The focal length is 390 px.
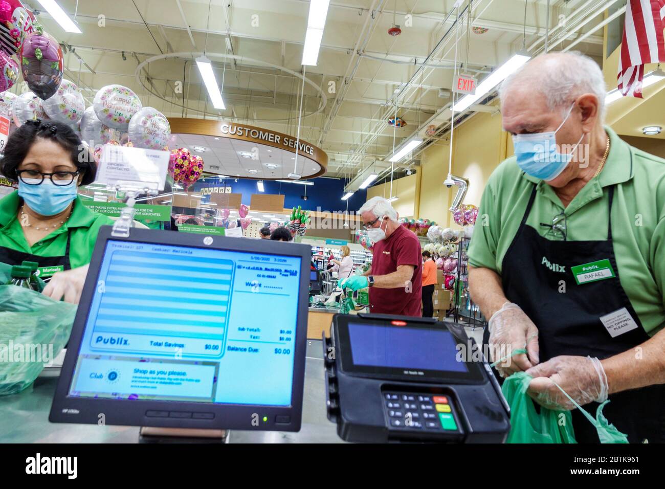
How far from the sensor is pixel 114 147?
3.16 ft

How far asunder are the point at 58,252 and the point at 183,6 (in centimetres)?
872

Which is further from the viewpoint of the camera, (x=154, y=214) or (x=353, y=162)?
(x=353, y=162)

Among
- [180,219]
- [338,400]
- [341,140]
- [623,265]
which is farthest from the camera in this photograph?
[341,140]

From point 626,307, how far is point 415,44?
881 centimetres

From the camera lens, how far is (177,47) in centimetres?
977

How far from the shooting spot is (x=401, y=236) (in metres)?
3.08

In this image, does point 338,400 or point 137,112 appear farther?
point 137,112

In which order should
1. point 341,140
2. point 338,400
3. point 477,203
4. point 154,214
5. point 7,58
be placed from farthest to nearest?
point 341,140 > point 477,203 > point 154,214 > point 7,58 > point 338,400

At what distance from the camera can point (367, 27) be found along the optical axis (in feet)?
26.7

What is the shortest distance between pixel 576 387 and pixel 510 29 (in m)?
8.42

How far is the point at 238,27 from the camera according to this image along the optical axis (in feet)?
27.1

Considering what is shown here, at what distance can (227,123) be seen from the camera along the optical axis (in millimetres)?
9008

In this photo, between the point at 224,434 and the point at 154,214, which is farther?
the point at 154,214

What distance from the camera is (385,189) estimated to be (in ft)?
66.5

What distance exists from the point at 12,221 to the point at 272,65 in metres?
8.55

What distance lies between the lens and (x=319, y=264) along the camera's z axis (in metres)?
13.1

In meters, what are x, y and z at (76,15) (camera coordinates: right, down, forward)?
(-5.07, -4.54, 7.67)

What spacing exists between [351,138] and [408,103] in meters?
4.09

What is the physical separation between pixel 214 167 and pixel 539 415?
13.4 metres

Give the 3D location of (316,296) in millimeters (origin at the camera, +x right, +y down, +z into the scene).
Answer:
(-175, 568, 4195)

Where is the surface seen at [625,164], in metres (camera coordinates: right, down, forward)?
(0.83, -0.23, 1.09)

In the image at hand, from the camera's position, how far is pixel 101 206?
236 cm
